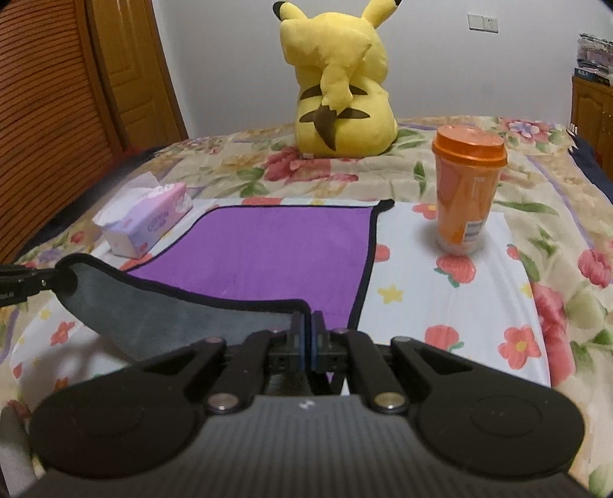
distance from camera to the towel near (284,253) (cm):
34
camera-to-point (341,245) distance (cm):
34
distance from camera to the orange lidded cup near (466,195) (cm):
25
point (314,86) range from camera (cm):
55
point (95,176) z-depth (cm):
74
